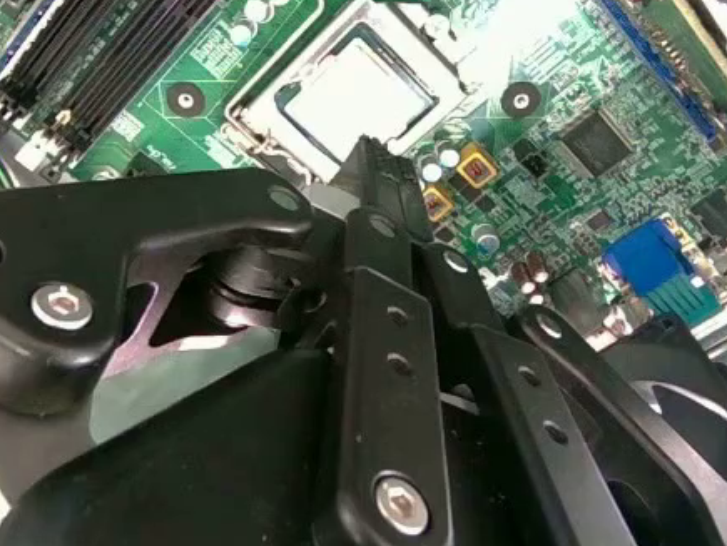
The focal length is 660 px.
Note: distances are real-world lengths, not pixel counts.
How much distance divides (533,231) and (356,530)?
19.1 cm

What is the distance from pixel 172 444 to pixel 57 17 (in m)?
0.159

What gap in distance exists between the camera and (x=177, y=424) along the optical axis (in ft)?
0.227

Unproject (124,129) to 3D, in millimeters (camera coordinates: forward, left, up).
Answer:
(211, 79, 47)

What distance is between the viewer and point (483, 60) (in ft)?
0.661

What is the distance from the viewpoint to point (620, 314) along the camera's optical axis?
0.239m

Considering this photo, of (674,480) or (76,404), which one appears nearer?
(76,404)

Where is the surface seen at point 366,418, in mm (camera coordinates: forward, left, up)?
(74, 0, -16)

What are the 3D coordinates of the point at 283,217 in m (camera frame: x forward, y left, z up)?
(0.111, 0.014, 0.009)

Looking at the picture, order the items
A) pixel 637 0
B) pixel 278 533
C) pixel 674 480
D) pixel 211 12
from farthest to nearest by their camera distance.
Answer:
pixel 211 12 → pixel 637 0 → pixel 674 480 → pixel 278 533

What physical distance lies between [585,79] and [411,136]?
0.057 meters

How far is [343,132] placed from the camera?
0.208 m

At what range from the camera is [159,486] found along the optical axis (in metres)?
0.062

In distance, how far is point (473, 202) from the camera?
231 mm

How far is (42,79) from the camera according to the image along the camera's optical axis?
194 millimetres

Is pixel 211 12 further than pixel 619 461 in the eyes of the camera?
Yes

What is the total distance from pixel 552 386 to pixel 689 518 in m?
0.025

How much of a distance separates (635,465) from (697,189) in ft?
0.519

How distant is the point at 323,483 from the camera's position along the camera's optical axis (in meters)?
0.068

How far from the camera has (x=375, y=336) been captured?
0.088 m

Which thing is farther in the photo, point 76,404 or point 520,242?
point 520,242

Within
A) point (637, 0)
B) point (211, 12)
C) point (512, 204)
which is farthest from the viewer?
point (512, 204)

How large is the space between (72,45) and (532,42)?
13.9cm
